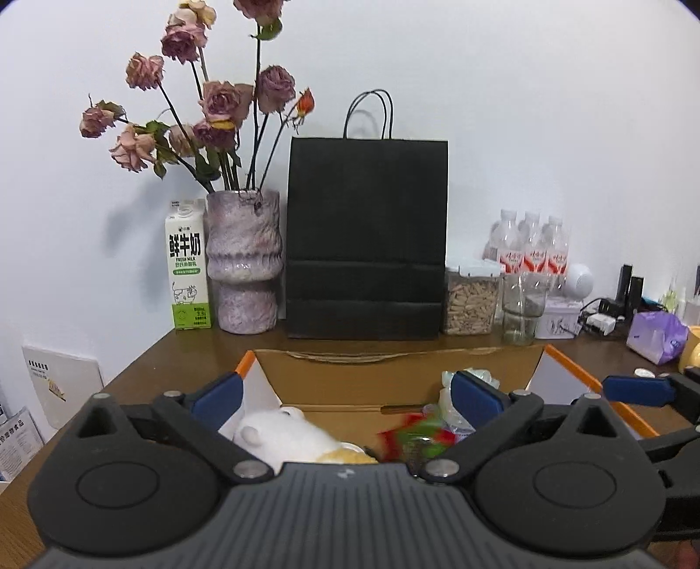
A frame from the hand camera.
Checking the point at (277, 553) against the point at (470, 205), the farther from the camera turns out to be the point at (470, 205).
A string stretched from the point at (470, 205) to the point at (384, 407) would measure 44.6 cm.
The camera sees the point at (429, 349) at a depth of 50.8 cm.
Compared with the point at (389, 455), the point at (384, 407) is farther from the lens by 10.7 cm.
As the crow flies, the point at (277, 553) to the point at (200, 281) is 56.6 cm.
Along the camera's viewing axis, the point at (200, 281) is 54.1 cm out.
